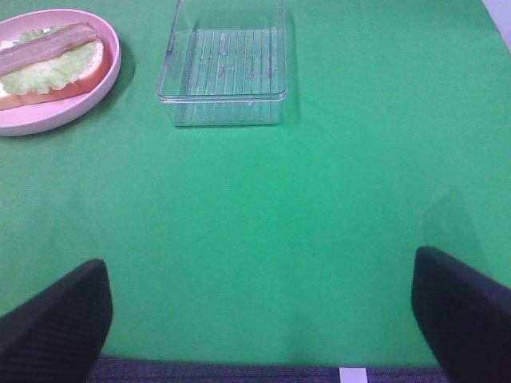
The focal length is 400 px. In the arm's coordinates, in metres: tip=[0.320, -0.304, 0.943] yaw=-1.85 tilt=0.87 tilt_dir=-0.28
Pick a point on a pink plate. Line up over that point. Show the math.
Pink plate: pixel (40, 117)
Spot straight below the gripper: (248, 352)
Offset right in the picture ~ -0.232 m
Offset up in the picture ~ 0.248 m
Picture right, in the arm's axes = (cos(yaw), sin(yaw)) = (cos(-1.85), sin(-1.85)) = (-0.276, -0.961)
Picture up, in the arm's axes = (-sin(yaw), cos(yaw)) = (0.961, -0.276)
Move = offset right * picture right + offset up * picture up = -0.232 * (-0.276, -0.961) + 0.248 * (0.961, -0.276) = (0.302, 0.155) m
Goal = tip + move = (0.320, -0.304) + (0.302, 0.155) = (0.622, -0.149) m
Length of the move = sqrt(0.302**2 + 0.155**2) = 0.339 m
Lined up before the move (within 0.02 m)? 0.339 >= 0.02, so no
